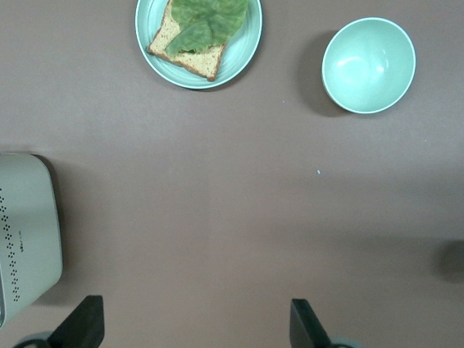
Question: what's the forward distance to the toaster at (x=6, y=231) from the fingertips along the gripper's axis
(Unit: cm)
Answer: 27.2 centimeters

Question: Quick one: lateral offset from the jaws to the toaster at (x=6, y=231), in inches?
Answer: Left 11.1 inches

